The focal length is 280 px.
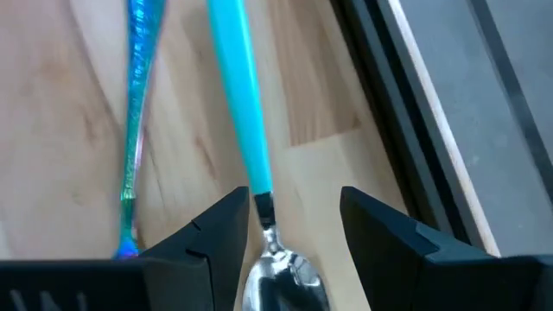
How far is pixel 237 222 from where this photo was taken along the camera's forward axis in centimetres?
8.5

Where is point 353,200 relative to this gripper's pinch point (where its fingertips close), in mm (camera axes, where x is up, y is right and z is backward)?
(4, 15, 18)

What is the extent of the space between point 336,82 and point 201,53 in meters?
0.074

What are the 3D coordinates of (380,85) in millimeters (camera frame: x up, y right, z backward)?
(36, 54, -143)

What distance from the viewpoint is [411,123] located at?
5.45 inches

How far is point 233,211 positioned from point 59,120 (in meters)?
0.110

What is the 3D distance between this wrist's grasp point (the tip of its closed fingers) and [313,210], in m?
0.035

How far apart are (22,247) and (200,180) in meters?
0.083

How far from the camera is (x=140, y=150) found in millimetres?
136

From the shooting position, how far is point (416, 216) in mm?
144

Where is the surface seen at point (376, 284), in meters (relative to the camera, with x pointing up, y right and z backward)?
(-0.037, 0.029, -0.079)

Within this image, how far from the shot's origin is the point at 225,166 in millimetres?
140

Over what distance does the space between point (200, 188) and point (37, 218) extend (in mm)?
74

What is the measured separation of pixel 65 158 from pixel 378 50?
0.532 feet

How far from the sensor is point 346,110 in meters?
0.152

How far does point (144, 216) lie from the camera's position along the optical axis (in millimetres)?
132

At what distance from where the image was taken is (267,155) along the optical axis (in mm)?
140

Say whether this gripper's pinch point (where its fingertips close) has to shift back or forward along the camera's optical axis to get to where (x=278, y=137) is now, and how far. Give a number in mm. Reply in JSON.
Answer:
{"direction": "forward", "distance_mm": 36}

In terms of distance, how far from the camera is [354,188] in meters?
0.102

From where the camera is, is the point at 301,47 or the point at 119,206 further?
the point at 301,47

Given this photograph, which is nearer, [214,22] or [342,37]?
[214,22]

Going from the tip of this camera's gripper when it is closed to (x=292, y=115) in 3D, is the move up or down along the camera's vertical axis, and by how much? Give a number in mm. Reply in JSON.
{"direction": "up", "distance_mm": 40}

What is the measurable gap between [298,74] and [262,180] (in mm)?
61

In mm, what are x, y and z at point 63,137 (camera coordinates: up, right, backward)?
(9, -101, -133)
